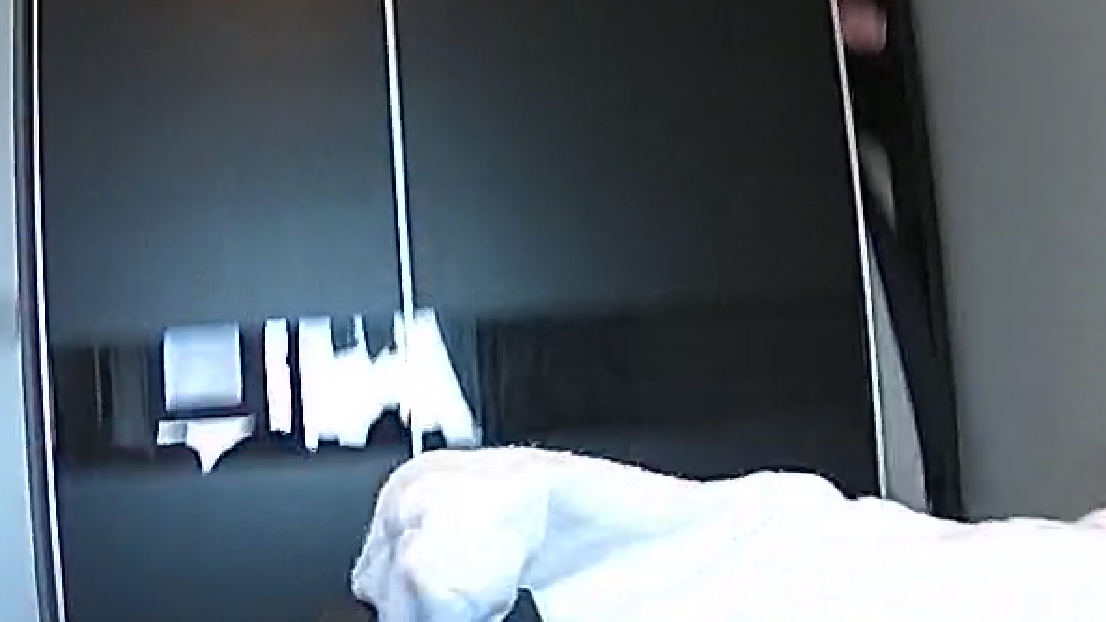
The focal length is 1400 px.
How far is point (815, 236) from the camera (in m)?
2.694
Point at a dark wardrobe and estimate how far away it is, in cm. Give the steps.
Position in the image: (406, 150)
Edge pixels: (38, 294), (860, 237)
Apparent size = √((860 − 38)² + (294 − 237)²) = 824 px
Real size ≈ 160.2 cm
Depth = focal length × real size / apparent size = 1400 × 160.2 / 824 = 272.2 cm
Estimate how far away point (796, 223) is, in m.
2.693
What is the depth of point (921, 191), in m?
2.758
